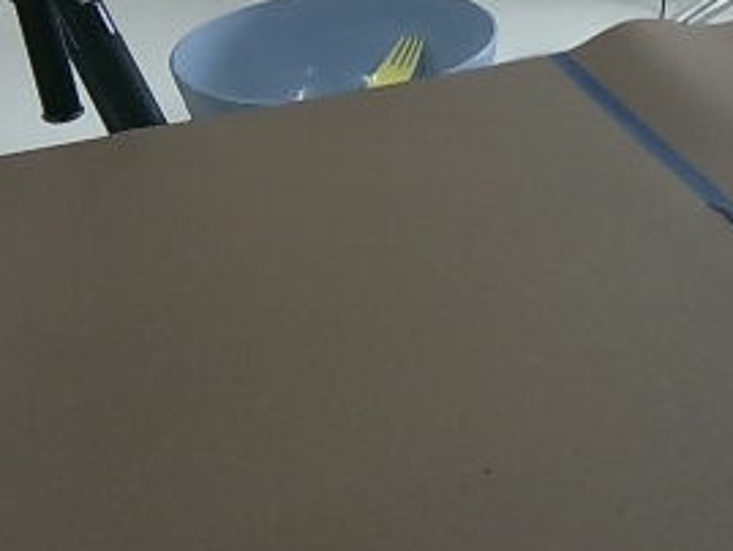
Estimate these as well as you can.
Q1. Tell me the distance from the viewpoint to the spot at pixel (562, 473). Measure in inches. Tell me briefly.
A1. The depth of the spot at pixel (562, 473) is 15.4 inches.

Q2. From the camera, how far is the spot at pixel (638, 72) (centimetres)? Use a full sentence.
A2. In camera coordinates, the spot at pixel (638, 72) has a depth of 64.4 centimetres.

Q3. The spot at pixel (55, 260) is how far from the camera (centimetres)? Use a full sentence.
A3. Looking through the camera, the spot at pixel (55, 260) is about 54.4 centimetres away.

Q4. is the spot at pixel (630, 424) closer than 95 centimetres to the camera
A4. yes

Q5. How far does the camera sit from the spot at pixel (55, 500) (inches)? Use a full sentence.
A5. Relative to the camera, the spot at pixel (55, 500) sits at a depth of 16.2 inches.

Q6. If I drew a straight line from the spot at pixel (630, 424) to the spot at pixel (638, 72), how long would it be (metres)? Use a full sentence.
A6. The straight-line distance between the spot at pixel (630, 424) and the spot at pixel (638, 72) is 0.288 metres.

